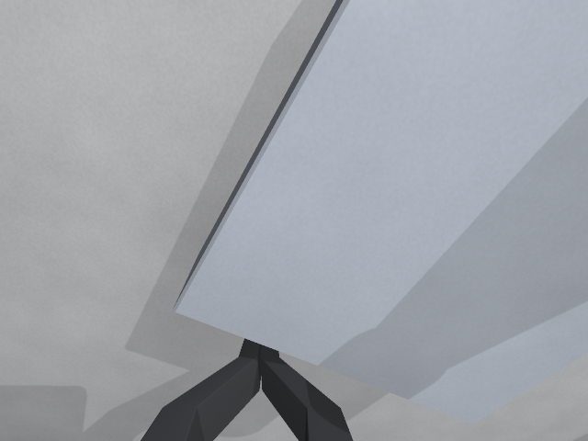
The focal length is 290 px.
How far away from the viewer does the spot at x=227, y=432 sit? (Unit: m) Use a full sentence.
The spot at x=227, y=432 is at a depth of 0.147 metres.
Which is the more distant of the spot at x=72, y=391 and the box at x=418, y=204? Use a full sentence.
Checking the spot at x=72, y=391 against the box at x=418, y=204, the farther from the camera turns out to be the spot at x=72, y=391.
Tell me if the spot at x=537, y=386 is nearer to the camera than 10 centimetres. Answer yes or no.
no
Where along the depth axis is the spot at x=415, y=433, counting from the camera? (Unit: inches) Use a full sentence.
From the viewpoint of this photo, the spot at x=415, y=433 is 6.0 inches away.
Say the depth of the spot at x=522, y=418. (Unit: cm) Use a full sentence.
In camera coordinates, the spot at x=522, y=418 has a depth of 14.6 centimetres.
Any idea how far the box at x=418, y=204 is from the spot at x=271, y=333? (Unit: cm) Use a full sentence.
Going straight from the box at x=418, y=204 to the spot at x=271, y=333 covers 4.9 centimetres.
